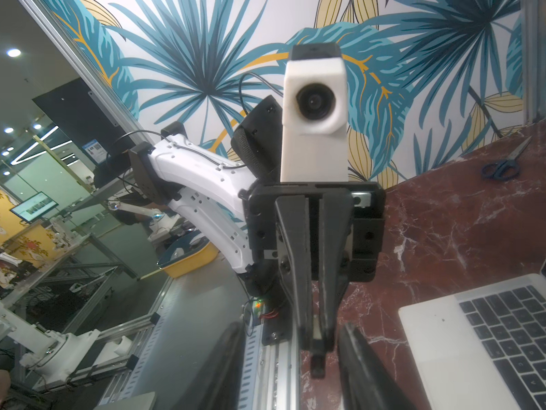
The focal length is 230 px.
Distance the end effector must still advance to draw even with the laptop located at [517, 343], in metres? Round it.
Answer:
~0.14m
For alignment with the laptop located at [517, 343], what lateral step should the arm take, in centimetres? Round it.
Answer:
right: 30cm
